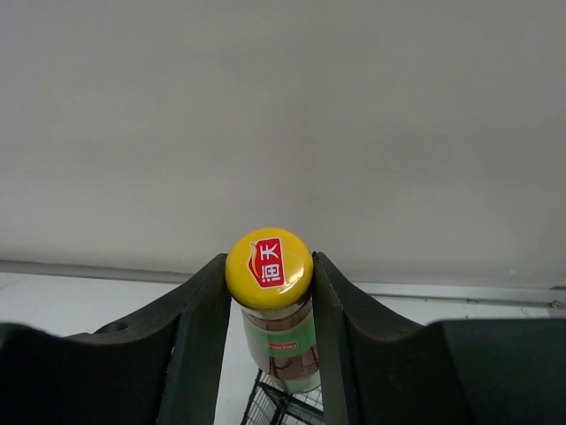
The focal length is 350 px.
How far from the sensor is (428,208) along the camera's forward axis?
410 millimetres

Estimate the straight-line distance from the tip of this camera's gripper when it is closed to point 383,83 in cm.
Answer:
21.1

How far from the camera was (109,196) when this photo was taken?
455mm

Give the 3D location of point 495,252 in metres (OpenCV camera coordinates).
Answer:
(0.284, 0.051, 0.467)

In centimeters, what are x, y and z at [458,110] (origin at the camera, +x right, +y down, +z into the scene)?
(15.2, -9.2, 30.3)

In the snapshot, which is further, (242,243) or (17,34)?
(17,34)

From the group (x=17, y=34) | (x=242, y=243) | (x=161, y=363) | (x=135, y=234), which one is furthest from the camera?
(x=135, y=234)

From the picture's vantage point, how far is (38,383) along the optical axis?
3.7cm

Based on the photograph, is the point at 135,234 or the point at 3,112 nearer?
the point at 3,112

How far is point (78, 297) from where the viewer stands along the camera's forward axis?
1.907 ft

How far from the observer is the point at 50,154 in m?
0.403

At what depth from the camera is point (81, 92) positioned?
0.329 metres

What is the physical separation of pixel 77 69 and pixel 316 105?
0.710 ft

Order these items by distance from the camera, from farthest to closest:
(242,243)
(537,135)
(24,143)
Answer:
(24,143), (537,135), (242,243)

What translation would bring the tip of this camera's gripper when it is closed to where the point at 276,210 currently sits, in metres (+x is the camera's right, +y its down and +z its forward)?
(-0.005, -0.025, 0.293)

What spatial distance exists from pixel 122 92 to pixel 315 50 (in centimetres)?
18.3

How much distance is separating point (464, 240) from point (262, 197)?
26.9 cm

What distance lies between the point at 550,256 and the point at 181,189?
0.491m

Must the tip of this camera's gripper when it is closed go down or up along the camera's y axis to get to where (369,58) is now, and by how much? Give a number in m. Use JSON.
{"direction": "up", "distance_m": 0.143}

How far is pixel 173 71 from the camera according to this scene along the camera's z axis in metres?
0.302

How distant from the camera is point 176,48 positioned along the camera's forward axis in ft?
0.934

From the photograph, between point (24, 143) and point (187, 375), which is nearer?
point (187, 375)

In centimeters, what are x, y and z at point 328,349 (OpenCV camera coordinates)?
(1.1, 3.3, 8.5)

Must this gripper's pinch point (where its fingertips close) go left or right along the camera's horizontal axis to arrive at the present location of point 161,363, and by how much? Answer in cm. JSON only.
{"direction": "left", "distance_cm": 1.7}

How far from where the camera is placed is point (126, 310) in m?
0.559

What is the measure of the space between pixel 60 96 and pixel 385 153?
0.323 meters

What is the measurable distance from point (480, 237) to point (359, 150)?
0.221m
